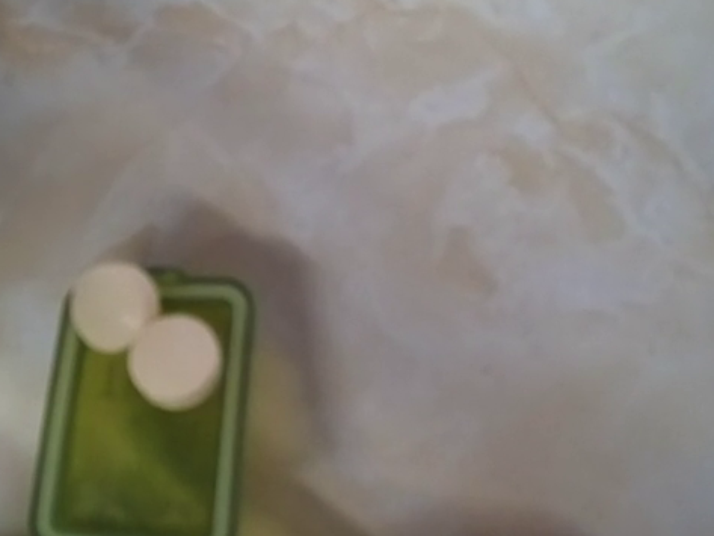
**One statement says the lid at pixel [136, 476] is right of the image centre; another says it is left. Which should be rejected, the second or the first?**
The first

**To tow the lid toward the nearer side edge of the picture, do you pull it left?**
Yes

